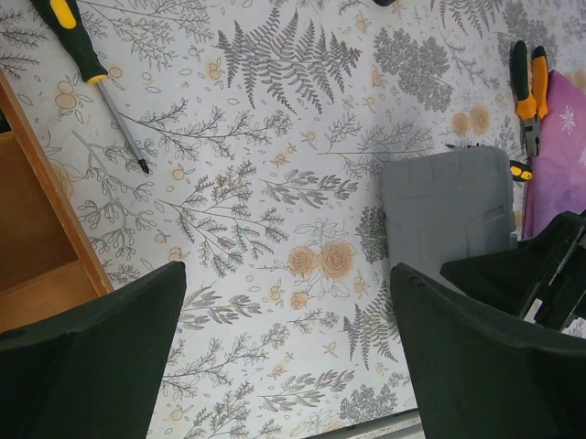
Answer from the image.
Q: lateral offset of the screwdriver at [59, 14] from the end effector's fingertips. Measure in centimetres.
Left by 15.3 centimetres.
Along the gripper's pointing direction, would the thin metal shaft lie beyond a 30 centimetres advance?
No.
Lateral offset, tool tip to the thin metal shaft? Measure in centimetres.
Left by 11.8 centimetres.
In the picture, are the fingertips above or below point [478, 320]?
Above.
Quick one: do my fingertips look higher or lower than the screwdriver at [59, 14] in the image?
Lower.
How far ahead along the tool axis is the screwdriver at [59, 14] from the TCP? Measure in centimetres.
Approximately 17.8 centimetres.
